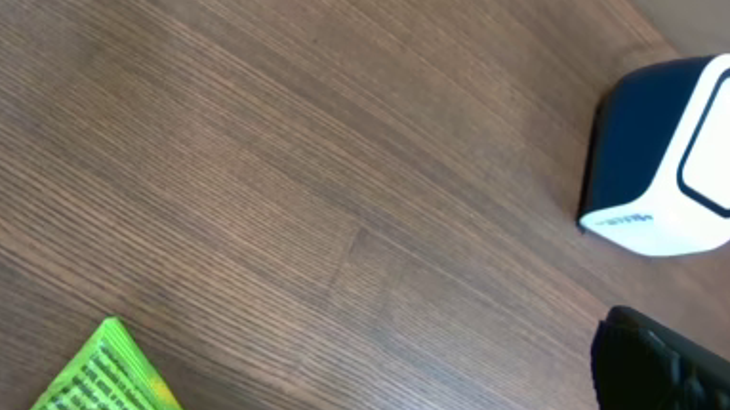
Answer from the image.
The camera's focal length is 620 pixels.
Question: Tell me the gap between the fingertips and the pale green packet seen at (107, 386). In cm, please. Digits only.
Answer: 16.6

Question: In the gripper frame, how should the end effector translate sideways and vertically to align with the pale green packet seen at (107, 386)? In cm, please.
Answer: left by 6.8, down by 11.8

